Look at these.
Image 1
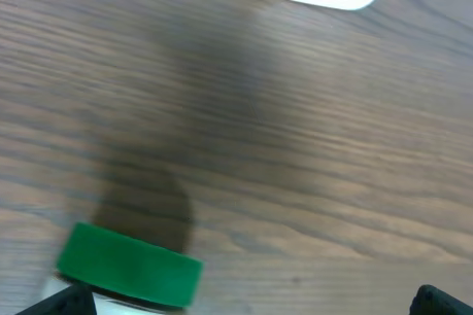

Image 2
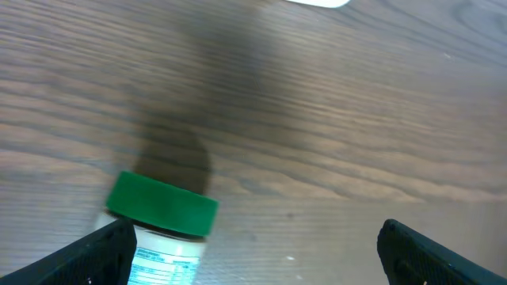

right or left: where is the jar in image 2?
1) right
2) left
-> 2
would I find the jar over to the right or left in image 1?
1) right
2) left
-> 2
